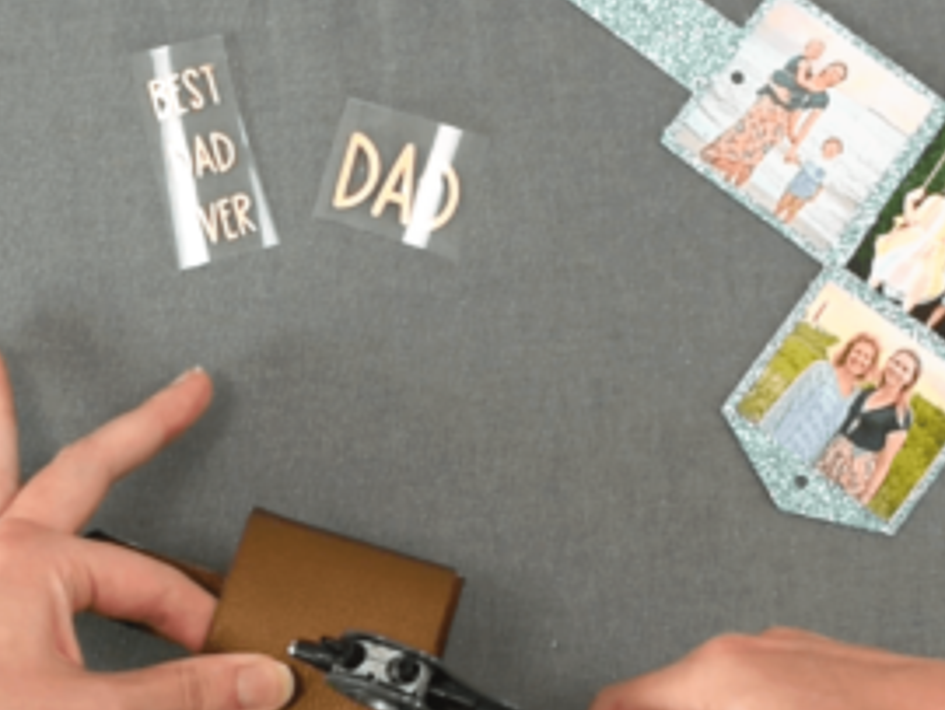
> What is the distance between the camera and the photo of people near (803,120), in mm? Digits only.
620
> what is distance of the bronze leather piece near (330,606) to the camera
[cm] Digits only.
54.2
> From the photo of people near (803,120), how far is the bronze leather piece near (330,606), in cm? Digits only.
25.1
